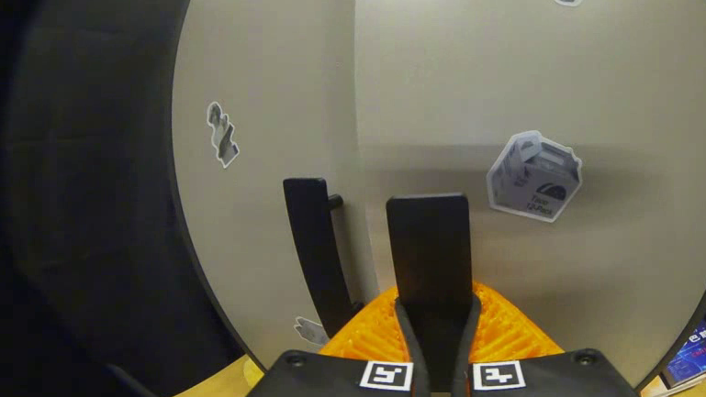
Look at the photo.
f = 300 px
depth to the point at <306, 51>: 18 cm.
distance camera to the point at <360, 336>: 10 cm.
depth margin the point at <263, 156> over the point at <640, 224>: 11 cm.
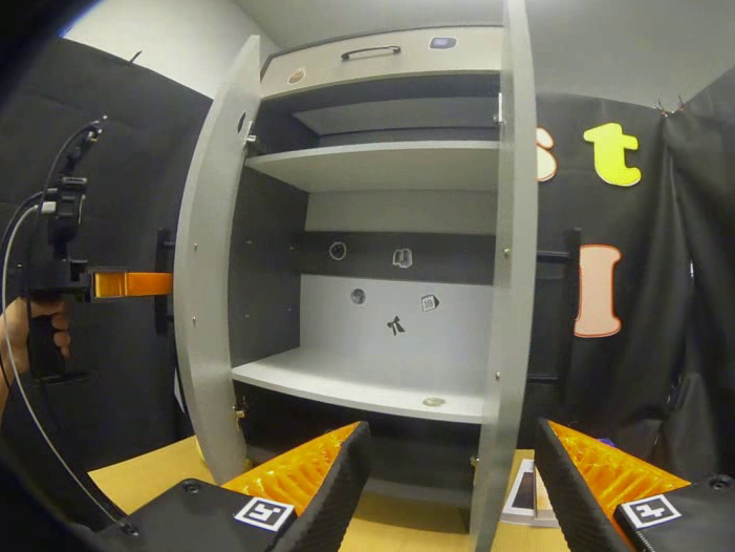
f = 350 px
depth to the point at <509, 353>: 18 cm.
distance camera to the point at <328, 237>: 82 cm.
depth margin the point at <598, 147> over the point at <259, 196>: 15 cm.
